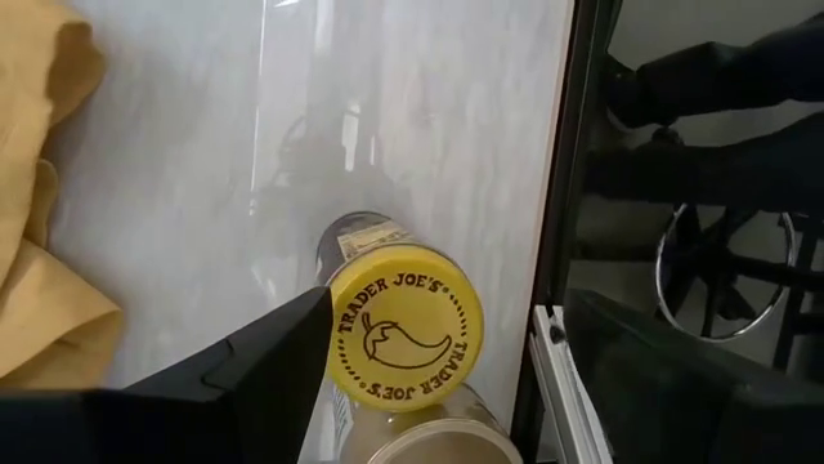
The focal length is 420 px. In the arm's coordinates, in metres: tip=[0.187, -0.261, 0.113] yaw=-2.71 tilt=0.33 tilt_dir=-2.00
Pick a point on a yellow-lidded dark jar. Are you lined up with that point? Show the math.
Yellow-lidded dark jar: at (402, 320)
Where the gripper would land: (444, 300)
Offset right in the image ≈ -0.011 m
Offset up in the image ≈ -0.005 m
Image right, in the arm's axes = (cos(yaw), sin(yaw)) = (cos(-2.71), sin(-2.71)) = (-0.908, -0.418)
Image up, in the arm's axes = (-sin(yaw), cos(yaw)) = (0.418, -0.908)
Move = offset right * image right + offset up * image up = -0.011 * (-0.908, -0.418) + (-0.005) * (0.418, -0.908) = (0.008, 0.009) m
New position = tip + move = (0.187, -0.261) + (0.008, 0.009) = (0.195, -0.252) m
Length of the move = sqrt(0.008^2 + 0.009^2) = 0.012 m
Lined up (within 0.02 m)? 0.012 < 0.02, so yes
